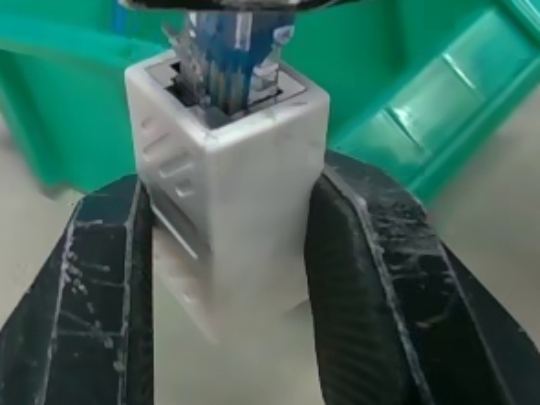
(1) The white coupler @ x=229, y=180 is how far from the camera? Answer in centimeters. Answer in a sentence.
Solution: The white coupler @ x=229, y=180 lies at roughly 8.2 centimeters from the camera.
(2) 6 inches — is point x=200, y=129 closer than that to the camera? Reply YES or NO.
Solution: YES
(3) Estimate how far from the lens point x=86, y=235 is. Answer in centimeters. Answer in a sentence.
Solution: Seen from the camera, point x=86, y=235 lies at a depth of 7.5 centimeters.
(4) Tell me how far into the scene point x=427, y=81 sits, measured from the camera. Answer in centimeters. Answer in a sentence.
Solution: From the viewpoint of this photo, point x=427, y=81 is 19.2 centimeters away.
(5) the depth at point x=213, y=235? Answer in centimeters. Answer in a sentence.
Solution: Along the camera's viewing axis, point x=213, y=235 is 8.7 centimeters out.
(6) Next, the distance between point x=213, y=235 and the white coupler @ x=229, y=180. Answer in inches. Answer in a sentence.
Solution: Going straight from point x=213, y=235 to the white coupler @ x=229, y=180 covers 0.3 inches.
